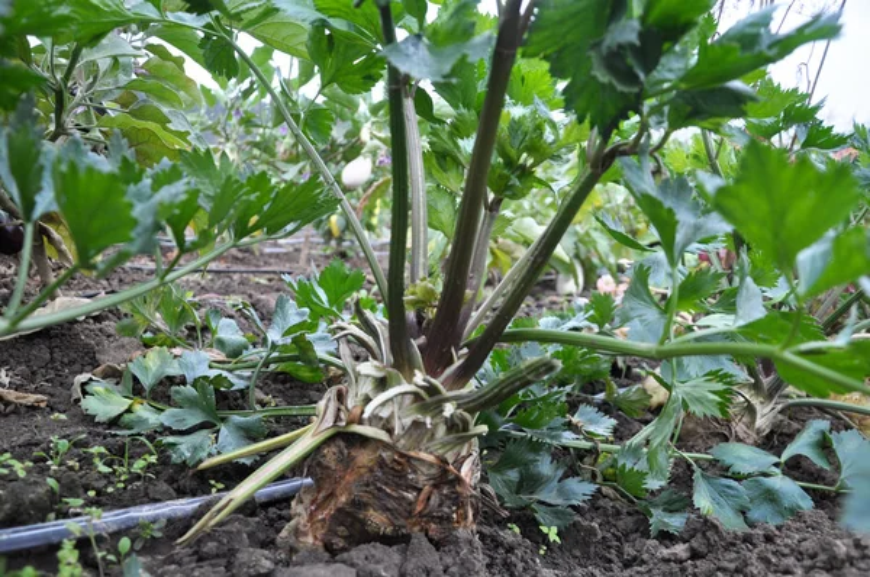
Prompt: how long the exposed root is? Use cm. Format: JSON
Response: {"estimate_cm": 9.2}

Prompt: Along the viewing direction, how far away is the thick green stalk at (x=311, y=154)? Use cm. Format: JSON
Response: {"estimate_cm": 59.8}

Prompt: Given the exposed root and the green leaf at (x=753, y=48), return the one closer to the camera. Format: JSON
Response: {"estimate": "green leaf"}

